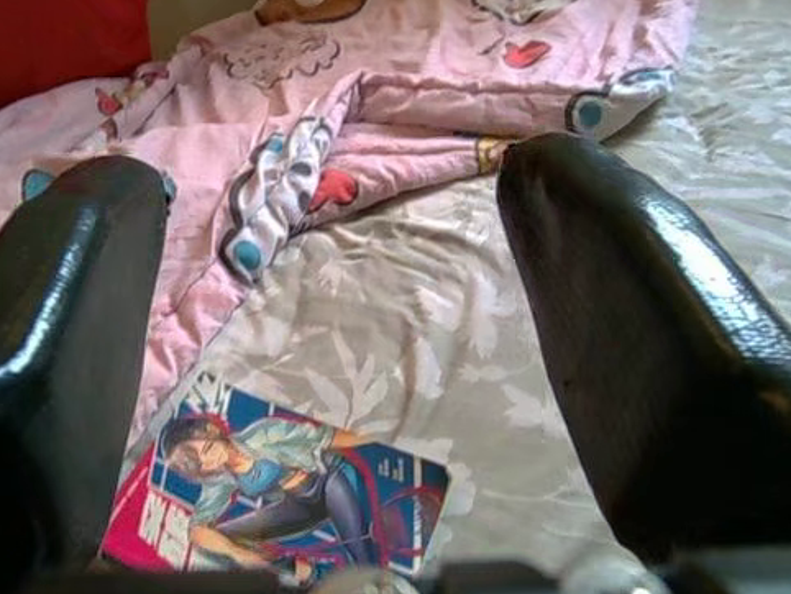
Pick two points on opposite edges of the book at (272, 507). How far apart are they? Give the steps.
True size ~ 22.0 cm
Edge pixels: (139, 459), (421, 562)
Size in pixels = sqrt((421 - 139)**2 + (562 - 459)**2) = 300 px
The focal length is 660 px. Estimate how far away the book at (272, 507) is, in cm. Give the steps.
Depth = focal length * true size / size in pixels = 660 * 22.0 / 300 = 48.4 cm
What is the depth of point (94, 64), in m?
0.881
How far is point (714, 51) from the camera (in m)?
0.906
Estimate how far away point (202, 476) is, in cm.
48.8
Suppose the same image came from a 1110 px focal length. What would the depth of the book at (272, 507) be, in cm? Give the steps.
Depth = focal length * true size / size in pixels = 1110 * 22.0 / 300 = 81.4 cm
